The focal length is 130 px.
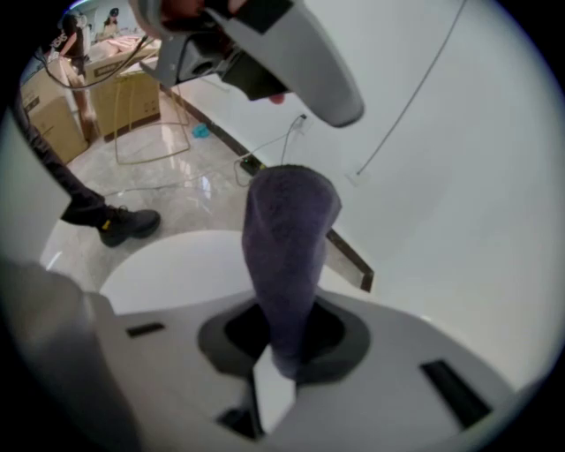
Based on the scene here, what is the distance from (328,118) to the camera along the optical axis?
0.06 m

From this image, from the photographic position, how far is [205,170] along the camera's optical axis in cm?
64.3

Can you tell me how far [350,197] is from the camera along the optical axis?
0.58 metres

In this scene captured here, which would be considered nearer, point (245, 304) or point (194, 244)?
point (245, 304)

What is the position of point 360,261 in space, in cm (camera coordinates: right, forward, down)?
(47.6, 75.6, 24.0)

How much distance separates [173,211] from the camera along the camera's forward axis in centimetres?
49.5

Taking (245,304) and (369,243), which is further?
(369,243)

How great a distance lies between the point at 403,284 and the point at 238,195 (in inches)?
38.76

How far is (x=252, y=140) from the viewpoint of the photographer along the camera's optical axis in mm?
677

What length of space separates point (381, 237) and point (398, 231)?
92 mm

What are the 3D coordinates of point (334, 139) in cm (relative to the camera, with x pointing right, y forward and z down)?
(20.3, 47.9, -34.9)

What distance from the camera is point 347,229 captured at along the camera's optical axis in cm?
69.3

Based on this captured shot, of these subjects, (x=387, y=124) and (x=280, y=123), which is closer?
(x=387, y=124)

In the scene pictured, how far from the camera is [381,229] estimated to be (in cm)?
57.9

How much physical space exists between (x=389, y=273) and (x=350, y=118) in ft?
2.95

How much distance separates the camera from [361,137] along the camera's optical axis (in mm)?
420

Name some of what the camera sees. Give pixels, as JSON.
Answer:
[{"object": "dark purple-grey cloth", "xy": [290, 232]}, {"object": "black shoe", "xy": [124, 225]}]

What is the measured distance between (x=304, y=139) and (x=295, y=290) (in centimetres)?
63.7
